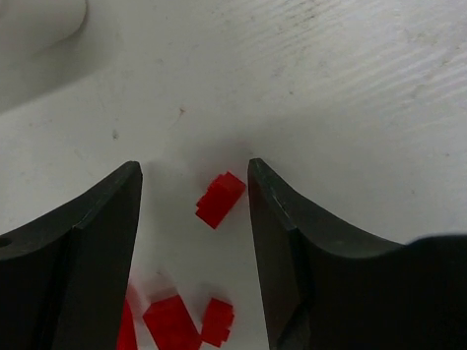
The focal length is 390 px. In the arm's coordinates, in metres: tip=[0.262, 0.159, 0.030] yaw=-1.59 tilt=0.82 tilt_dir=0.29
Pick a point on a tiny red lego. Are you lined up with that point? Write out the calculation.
Tiny red lego: pixel (218, 320)
Where the gripper would land, going straight down: (202, 162)
Offset right in the picture ≈ 0.006 m
Offset up in the picture ≈ -0.066 m
Picture right, in the arm's axes = (cos(yaw), sin(yaw)) = (cos(-1.59), sin(-1.59)) = (-0.019, -1.000)
Picture up, in the arm's axes = (-sin(yaw), cos(yaw)) = (1.000, -0.019)
Move = offset right * picture right + offset up * picture up = 0.006 * (-0.019, -1.000) + (-0.066) * (1.000, -0.019) = (-0.066, -0.005) m
New position = tip + move = (0.262, 0.159) + (-0.066, -0.005) = (0.196, 0.154) m
Distance to move = sqrt((-0.066)^2 + (-0.005)^2) = 0.066 m
Lined up (within 0.02 m)? 0.066 >= 0.02, so no
